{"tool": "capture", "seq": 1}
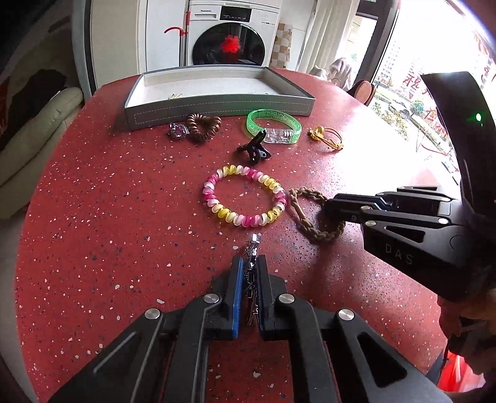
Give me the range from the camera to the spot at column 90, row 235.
4.8 in
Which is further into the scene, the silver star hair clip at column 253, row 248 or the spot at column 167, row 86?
the spot at column 167, row 86
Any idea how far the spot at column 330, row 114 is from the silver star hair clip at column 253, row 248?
13.1 in
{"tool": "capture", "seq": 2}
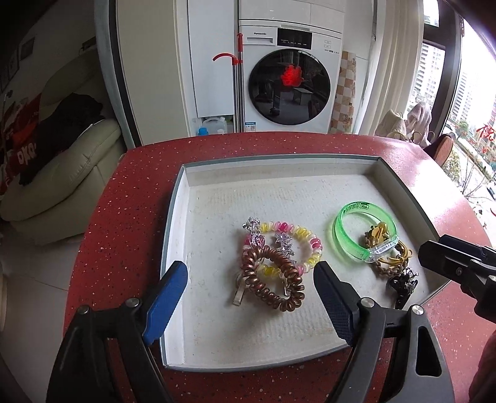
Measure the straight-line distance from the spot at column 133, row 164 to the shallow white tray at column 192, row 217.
7.5 in
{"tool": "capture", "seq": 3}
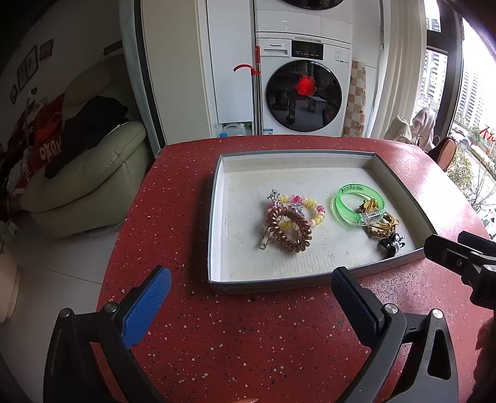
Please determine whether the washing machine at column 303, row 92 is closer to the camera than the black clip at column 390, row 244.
no
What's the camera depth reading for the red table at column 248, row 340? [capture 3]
5.7 in
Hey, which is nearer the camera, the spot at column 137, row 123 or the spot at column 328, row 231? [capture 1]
the spot at column 328, row 231
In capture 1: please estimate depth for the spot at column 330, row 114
12.8 in
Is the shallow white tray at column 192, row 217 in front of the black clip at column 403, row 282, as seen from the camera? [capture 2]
no
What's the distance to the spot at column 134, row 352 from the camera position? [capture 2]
1.7 in
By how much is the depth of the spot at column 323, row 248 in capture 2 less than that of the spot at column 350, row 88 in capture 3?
30.8 in
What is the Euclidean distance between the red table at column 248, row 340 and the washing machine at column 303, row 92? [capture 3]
48.6 in
